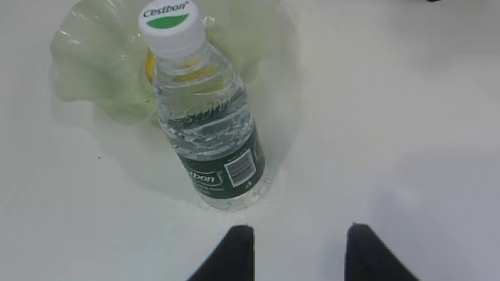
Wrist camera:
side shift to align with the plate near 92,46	19.9 cm left.
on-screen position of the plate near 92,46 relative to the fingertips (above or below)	Above.
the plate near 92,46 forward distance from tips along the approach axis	34.1 cm.
